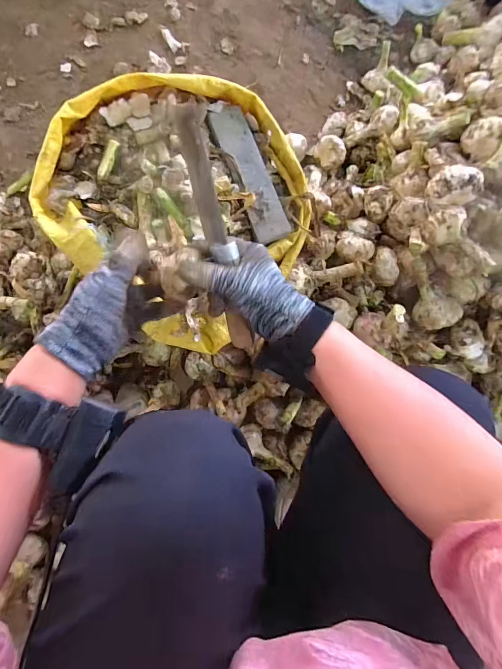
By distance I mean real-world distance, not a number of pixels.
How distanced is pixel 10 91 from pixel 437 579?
0.98m

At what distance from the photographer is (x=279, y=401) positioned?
0.58 metres

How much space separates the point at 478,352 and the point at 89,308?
53.4 cm

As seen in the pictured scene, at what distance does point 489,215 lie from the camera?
467mm

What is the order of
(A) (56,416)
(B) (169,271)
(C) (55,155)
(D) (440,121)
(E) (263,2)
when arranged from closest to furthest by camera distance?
(A) (56,416) → (B) (169,271) → (C) (55,155) → (D) (440,121) → (E) (263,2)

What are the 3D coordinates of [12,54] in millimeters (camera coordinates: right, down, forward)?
(-488, -575, 629)

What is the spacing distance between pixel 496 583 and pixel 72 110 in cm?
59.7

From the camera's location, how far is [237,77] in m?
0.67

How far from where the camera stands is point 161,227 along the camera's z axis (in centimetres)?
43.4

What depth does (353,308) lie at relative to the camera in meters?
0.54

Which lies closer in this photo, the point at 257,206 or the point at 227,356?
the point at 257,206

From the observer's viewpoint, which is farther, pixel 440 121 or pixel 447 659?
pixel 440 121

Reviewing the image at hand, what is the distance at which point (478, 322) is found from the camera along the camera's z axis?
0.56 m

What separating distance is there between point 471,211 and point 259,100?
33.0 cm

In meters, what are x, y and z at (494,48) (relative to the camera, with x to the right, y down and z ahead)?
(0.446, -0.529, 0.613)

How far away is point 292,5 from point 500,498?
0.91 meters

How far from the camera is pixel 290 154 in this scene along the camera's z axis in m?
0.48

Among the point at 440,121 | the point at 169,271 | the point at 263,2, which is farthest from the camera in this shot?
the point at 263,2

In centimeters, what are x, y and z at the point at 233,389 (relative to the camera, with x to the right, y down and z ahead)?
(-3.1, 8.5, 59.5)

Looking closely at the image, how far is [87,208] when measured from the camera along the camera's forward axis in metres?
0.44

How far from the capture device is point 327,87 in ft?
2.24

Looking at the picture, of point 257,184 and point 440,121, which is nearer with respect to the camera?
point 257,184

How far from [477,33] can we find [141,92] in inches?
26.67
